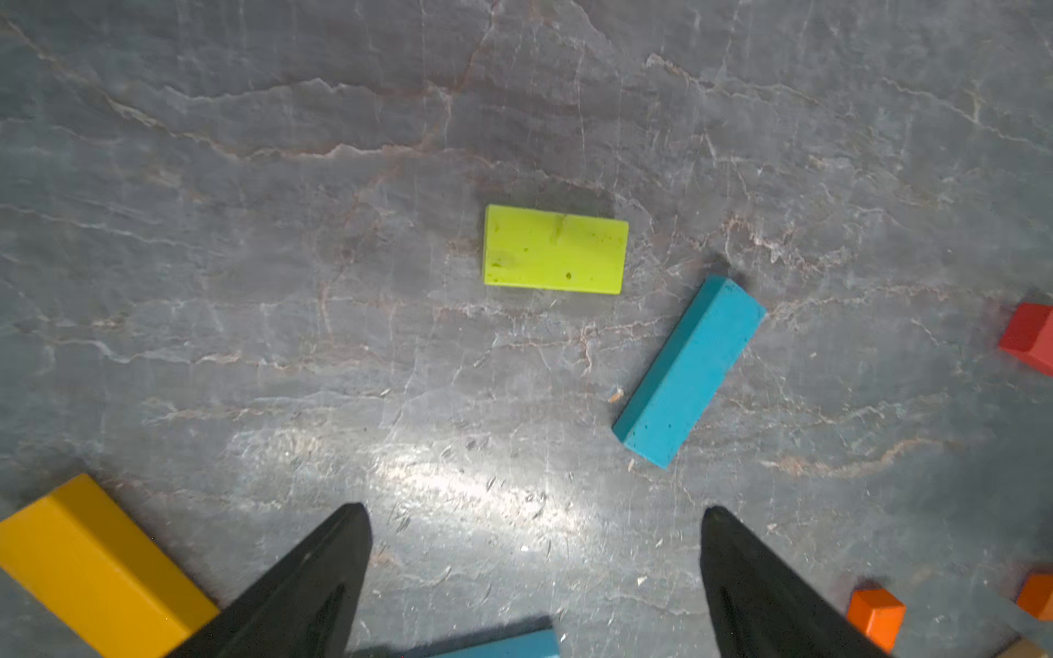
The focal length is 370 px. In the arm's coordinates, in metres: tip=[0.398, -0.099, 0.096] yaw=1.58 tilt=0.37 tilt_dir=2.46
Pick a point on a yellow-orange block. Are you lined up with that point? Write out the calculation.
Yellow-orange block: pixel (875, 608)
Going straight down, the gripper lands at: (490, 399)
Error right in the picture ~ 0.253 m
Error up in the picture ~ -0.160 m
Picture right, in the arm's axes = (cos(yaw), sin(yaw)) = (cos(1.58), sin(1.58)) = (-0.009, 1.000)
Picture up, in the arm's axes = (-sin(yaw), cos(yaw)) = (-1.000, -0.009)
Move = error right * picture right + error up * picture up = 0.253 * (-0.009, 1.000) + (-0.160) * (-1.000, -0.009) = (0.158, 0.254) m
Goal = tip + move = (0.398, -0.099) + (0.158, 0.254) = (0.556, 0.155) m
Length of the move = sqrt(0.158**2 + 0.254**2) = 0.299 m
Lined up (within 0.02 m)? 0.299 >= 0.02, so no
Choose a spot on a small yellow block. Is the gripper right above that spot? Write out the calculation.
Small yellow block: pixel (543, 250)
Going straight down, the gripper lands at: (490, 399)
Error right in the picture ~ 0.022 m
Error up in the picture ~ 0.065 m
Picture right, in the arm's axes = (cos(yaw), sin(yaw)) = (cos(1.58), sin(1.58)) = (-0.009, 1.000)
Picture up, in the arm's axes = (-sin(yaw), cos(yaw)) = (-1.000, -0.009)
Move = error right * picture right + error up * picture up = 0.022 * (-0.009, 1.000) + 0.065 * (-1.000, -0.009) = (-0.065, 0.021) m
Goal = tip + move = (0.398, -0.099) + (-0.065, 0.021) = (0.333, -0.078) m
Length of the move = sqrt((-0.065)**2 + 0.021**2) = 0.068 m
Lined up (within 0.02 m)? 0.068 >= 0.02, so no
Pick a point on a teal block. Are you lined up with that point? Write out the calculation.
Teal block: pixel (718, 325)
Going straight down, the gripper lands at: (490, 399)
Error right in the picture ~ 0.107 m
Error up in the picture ~ 0.031 m
Picture right, in the arm's axes = (cos(yaw), sin(yaw)) = (cos(1.58), sin(1.58)) = (-0.009, 1.000)
Picture up, in the arm's axes = (-sin(yaw), cos(yaw)) = (-1.000, -0.009)
Move = error right * picture right + error up * picture up = 0.107 * (-0.009, 1.000) + 0.031 * (-1.000, -0.009) = (-0.032, 0.107) m
Goal = tip + move = (0.398, -0.099) + (-0.032, 0.107) = (0.366, 0.008) m
Length of the move = sqrt((-0.032)**2 + 0.107**2) = 0.112 m
Lined up (within 0.02 m)? 0.112 >= 0.02, so no
